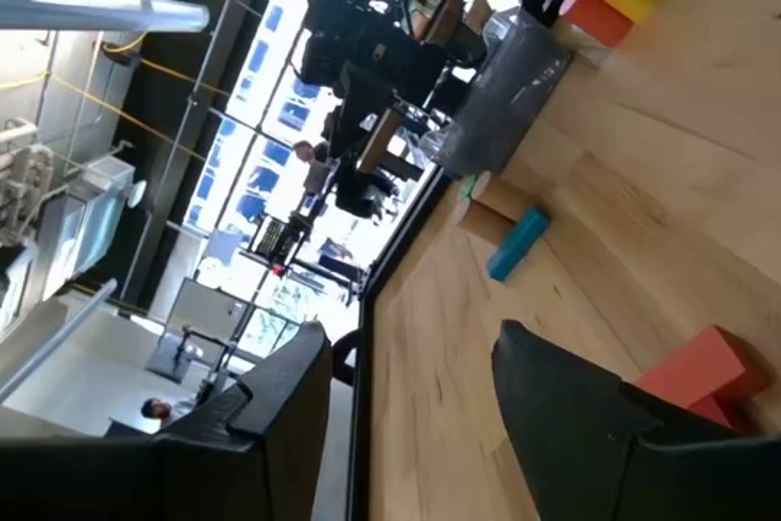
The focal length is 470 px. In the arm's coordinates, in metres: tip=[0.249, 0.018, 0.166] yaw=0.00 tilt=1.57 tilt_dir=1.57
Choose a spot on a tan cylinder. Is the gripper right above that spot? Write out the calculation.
Tan cylinder: pixel (476, 219)
Going straight down, the gripper lands: right of the image
Gap right in the image ≈ -0.005 m
Gap up in the image ≈ 0.353 m
Image right, in the arm's axes = (cos(yaw), sin(yaw)) = (cos(0.00), sin(0.00)) = (1.000, 0.000)
Image up, in the arm's axes = (-sin(yaw), cos(yaw)) = (0.000, 1.000)
Move = gap right × image right + gap up × image up = -0.005 × (1.000, 0.000) + 0.353 × (0.000, 1.000) = (-0.005, 0.353) m
New position = tip + move = (0.249, 0.018) + (-0.005, 0.353) = (0.244, 0.371) m
Distance to move = √((-0.005)² + 0.353²) = 0.353 m
Lined up (within 0.02 m)? 0.353 ≥ 0.02, so no
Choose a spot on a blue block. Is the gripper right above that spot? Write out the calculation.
Blue block: pixel (528, 230)
Going straight down, the gripper lands: right of the image
Gap right in the image ≈ 0.014 m, ignoring height (the point only appears left of the landing spot because of the viewpoint)
Gap up in the image ≈ 0.291 m
Image right, in the arm's axes = (cos(yaw), sin(yaw)) = (cos(0.00), sin(0.00)) = (1.000, 0.000)
Image up, in the arm's axes = (-sin(yaw), cos(yaw)) = (0.000, 1.000)
Move = gap right × image right + gap up × image up = 0.014 × (1.000, 0.000) + 0.291 × (0.000, 1.000) = (0.014, 0.291) m
New position = tip + move = (0.249, 0.018) + (0.014, 0.291) = (0.263, 0.309) m
Distance to move = √(0.014² + 0.291²) = 0.291 m
Lined up (within 0.02 m)? 0.291 ≥ 0.02, so no
